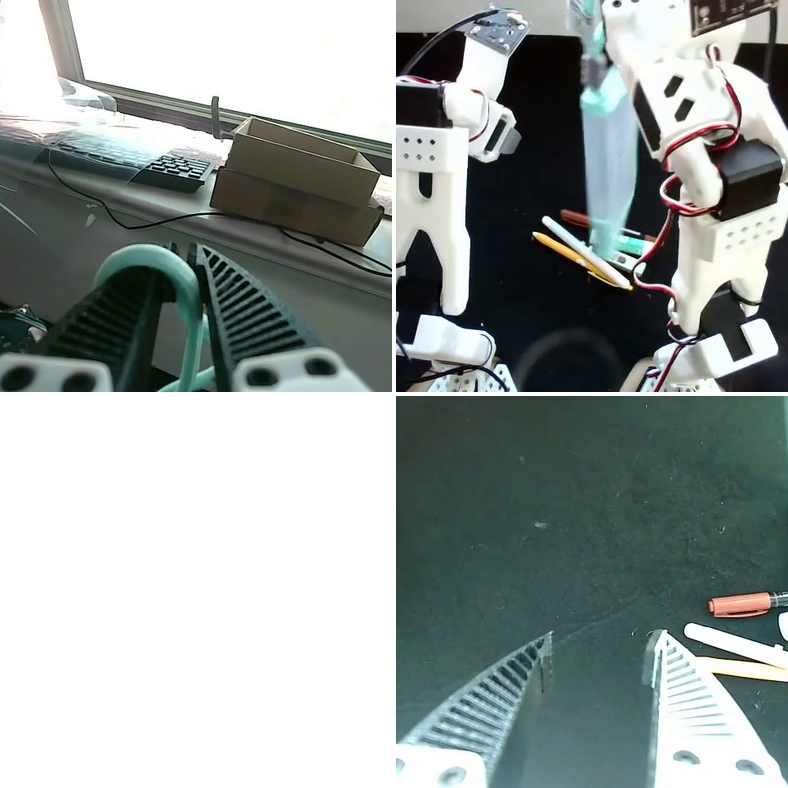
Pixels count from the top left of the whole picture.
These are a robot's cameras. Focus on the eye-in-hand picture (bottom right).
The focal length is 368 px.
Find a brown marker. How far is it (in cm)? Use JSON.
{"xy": [742, 604], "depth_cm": 28.0}
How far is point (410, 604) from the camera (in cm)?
34.1
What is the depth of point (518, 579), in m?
0.322
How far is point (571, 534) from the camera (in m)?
0.314
